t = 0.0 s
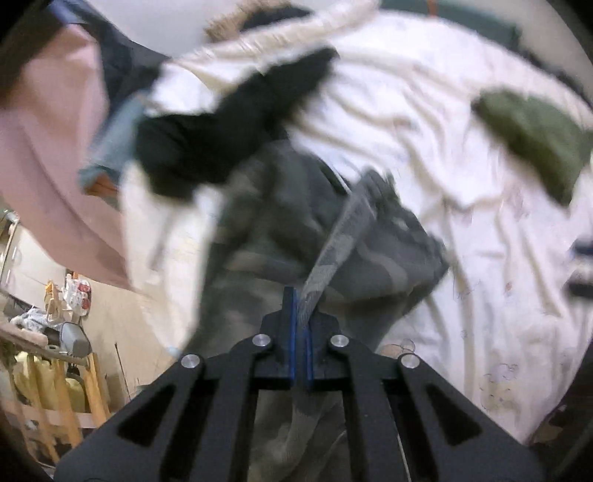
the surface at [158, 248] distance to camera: 33.7 centimeters
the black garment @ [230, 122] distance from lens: 30.3 centimeters
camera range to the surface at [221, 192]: 37.2 centimeters
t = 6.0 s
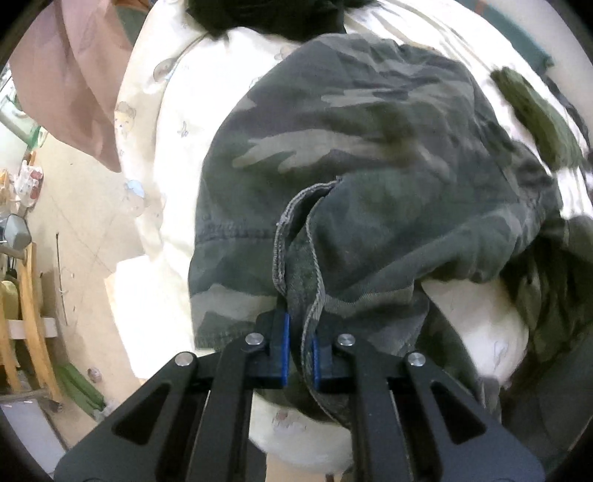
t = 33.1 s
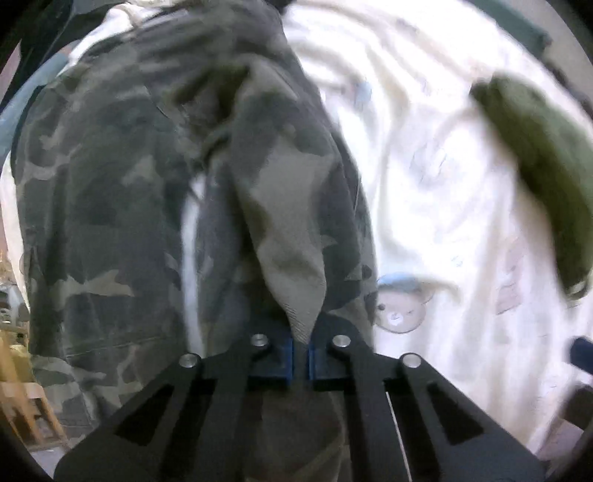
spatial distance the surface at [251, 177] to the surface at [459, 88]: 28.1 centimeters
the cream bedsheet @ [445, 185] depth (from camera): 15.9 centimeters
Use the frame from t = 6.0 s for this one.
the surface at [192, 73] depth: 22.3 centimeters
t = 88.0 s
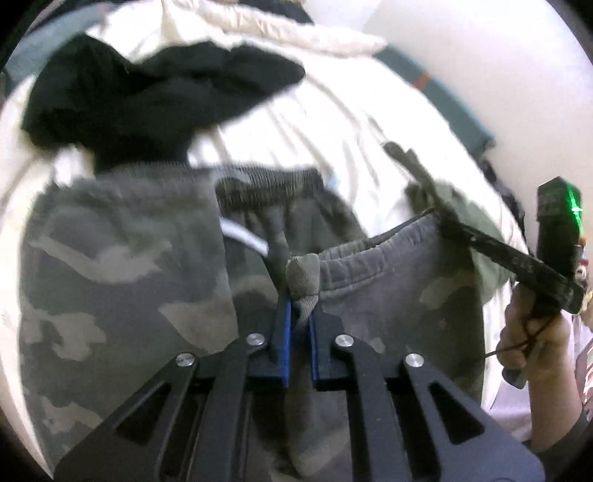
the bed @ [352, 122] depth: 43.9 centimeters
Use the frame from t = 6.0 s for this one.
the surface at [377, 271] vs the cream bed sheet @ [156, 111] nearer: the surface at [377, 271]
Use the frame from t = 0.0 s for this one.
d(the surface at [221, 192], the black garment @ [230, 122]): 12.1 centimeters
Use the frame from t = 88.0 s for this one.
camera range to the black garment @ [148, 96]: 18.2 centimeters
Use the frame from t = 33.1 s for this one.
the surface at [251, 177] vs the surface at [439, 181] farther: the surface at [439, 181]
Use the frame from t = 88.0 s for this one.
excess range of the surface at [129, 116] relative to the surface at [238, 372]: 11.6 centimeters
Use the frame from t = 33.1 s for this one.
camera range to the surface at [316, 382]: 6.3 centimeters
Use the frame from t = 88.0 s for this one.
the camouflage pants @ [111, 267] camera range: 14.1 centimeters
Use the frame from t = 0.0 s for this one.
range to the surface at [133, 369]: 82.4 centimeters
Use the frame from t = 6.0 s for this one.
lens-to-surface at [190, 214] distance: 18.9 centimeters
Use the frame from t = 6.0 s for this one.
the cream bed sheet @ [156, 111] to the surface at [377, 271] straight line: 32.5 centimeters
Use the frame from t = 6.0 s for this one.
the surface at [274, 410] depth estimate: 14.7 centimeters
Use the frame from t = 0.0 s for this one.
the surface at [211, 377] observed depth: 6.0 centimeters
